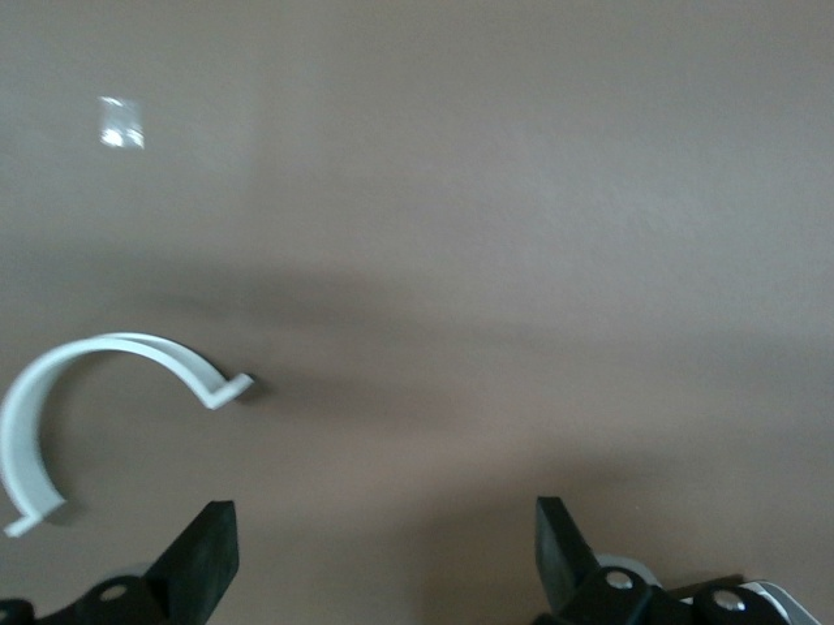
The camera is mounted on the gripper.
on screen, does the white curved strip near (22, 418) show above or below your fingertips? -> The white curved strip near (22, 418) appears above the fingertips in the 2D image.
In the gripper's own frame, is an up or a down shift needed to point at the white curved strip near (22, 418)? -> Go down.
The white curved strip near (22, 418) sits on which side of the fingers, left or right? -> Left, no doubt.
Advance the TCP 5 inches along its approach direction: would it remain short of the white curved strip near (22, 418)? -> yes
